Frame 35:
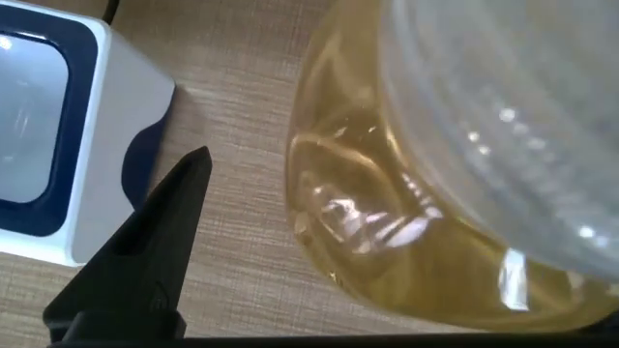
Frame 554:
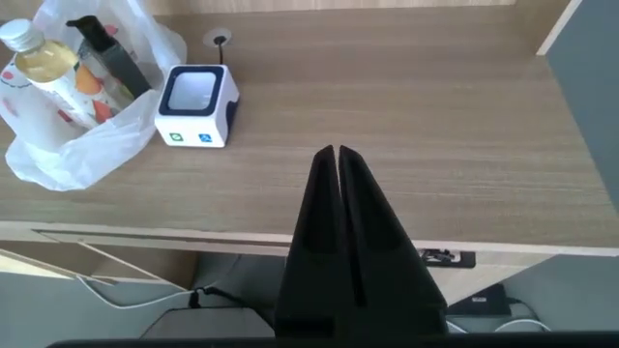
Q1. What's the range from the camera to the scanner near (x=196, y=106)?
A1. 43.5 cm.

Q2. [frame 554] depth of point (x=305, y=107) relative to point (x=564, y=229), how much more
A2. 12.2 cm.

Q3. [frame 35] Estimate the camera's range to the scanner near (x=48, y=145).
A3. 12.2 cm.

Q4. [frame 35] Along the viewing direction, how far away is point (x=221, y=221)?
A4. 17.5 cm.

